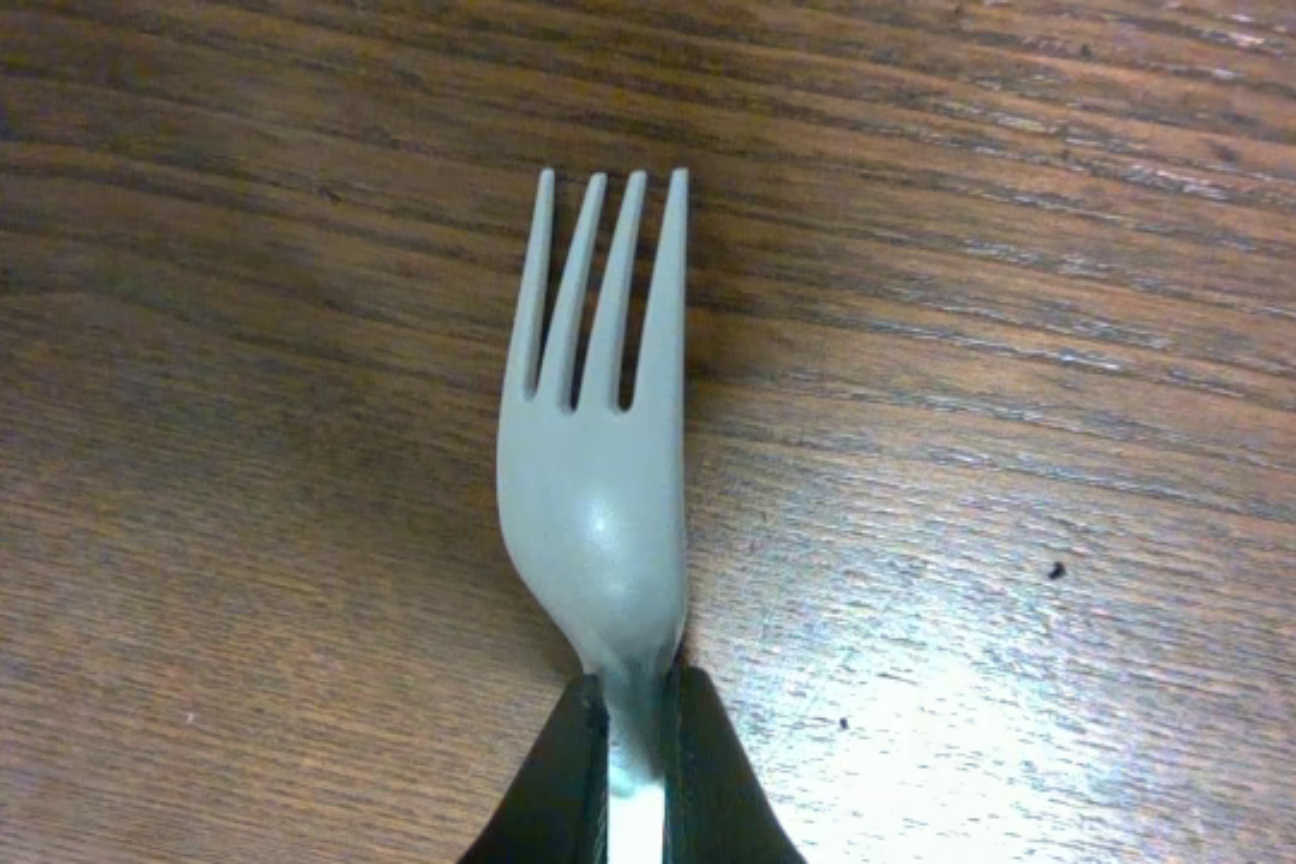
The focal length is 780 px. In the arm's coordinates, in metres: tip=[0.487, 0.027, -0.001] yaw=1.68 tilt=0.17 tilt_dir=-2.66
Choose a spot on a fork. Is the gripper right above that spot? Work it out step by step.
Fork: pixel (591, 471)
Spot straight below the gripper: (614, 703)
Offset right in the picture ≈ -0.003 m
Offset up in the picture ≈ 0.030 m
Picture right, in the arm's axes = (cos(yaw), sin(yaw)) = (cos(1.68), sin(1.68)) = (-0.109, 0.994)
Picture up, in the arm's axes = (-sin(yaw), cos(yaw)) = (-0.994, -0.109)
Move = offset right × picture right + offset up × picture up = -0.003 × (-0.109, 0.994) + 0.030 × (-0.994, -0.109) = (-0.029, -0.006) m
Goal = tip + move = (0.487, 0.027) + (-0.029, -0.006) = (0.458, 0.021) m
Distance to move = √((-0.029)² + (-0.006)²) = 0.030 m
Lined up (within 0.02 m)? 0.030 ≥ 0.02, so no
